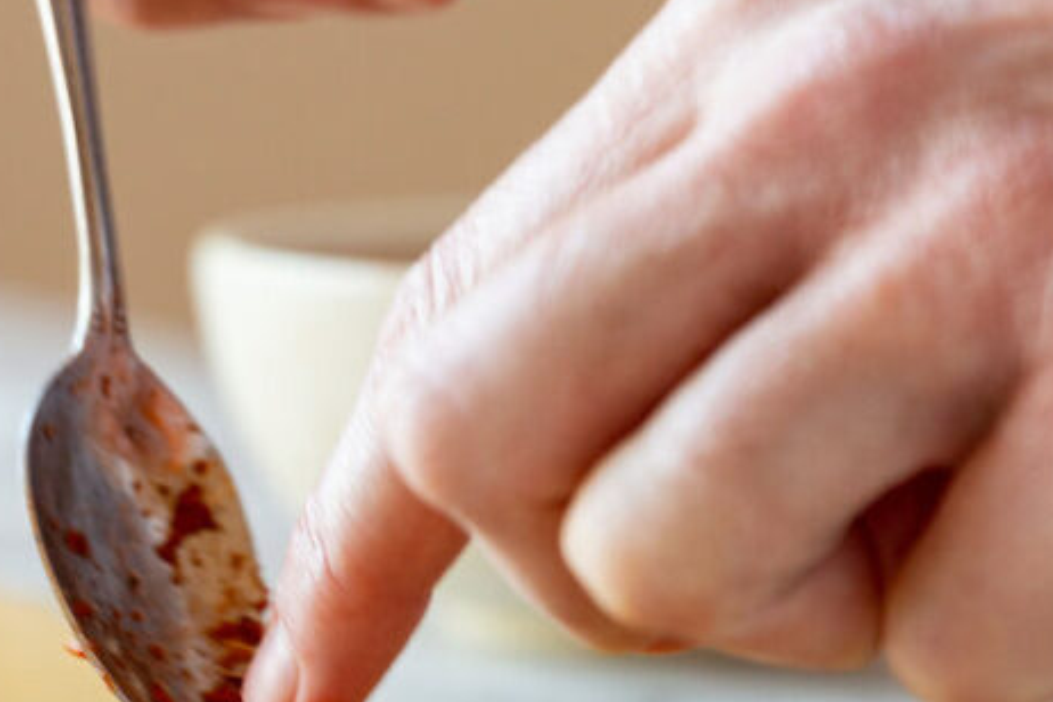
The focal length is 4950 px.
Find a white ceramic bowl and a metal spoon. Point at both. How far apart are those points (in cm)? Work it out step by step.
White ceramic bowl: at (320, 356), depth ≈ 60.5 cm
Metal spoon: at (105, 402), depth ≈ 55.3 cm
Offset in the image plane ≈ 2.6 cm
Depth offset = 60.5 - 55.3 = 5.2 cm
Total distance = sqrt(offset in the image plane^2 + depth offset^2) = sqrt(2.6^2 + 5.2^2) = 5.8 cm
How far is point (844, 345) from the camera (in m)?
0.432
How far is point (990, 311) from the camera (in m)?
0.431
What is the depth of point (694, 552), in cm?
43.9
